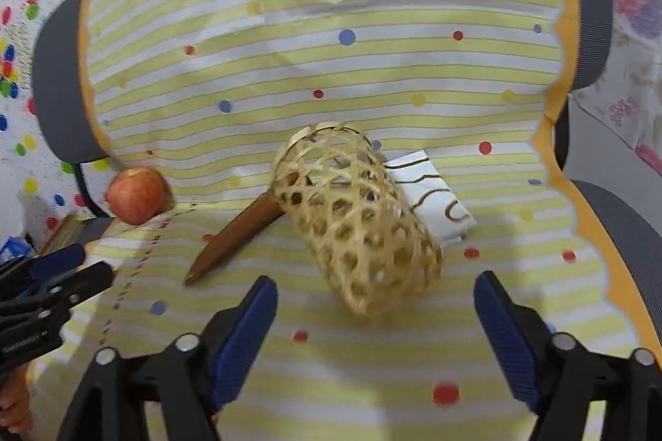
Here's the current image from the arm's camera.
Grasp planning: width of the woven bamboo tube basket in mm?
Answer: 70 millimetres
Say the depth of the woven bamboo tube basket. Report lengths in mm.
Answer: 174 millimetres
